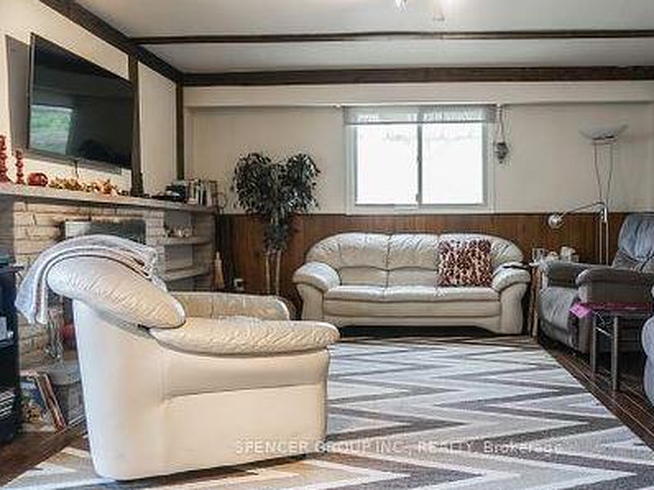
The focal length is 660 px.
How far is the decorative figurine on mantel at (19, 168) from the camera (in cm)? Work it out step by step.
Edge pixels: (18, 149), (20, 184)
True size ≈ 18.4 cm
Size in pixels = √((20 − 18)² + (184 − 149)²) = 35 px
Depth = focal length × true size ÷ size in pixels = 660 × 18.4 ÷ 35 = 347.0 cm
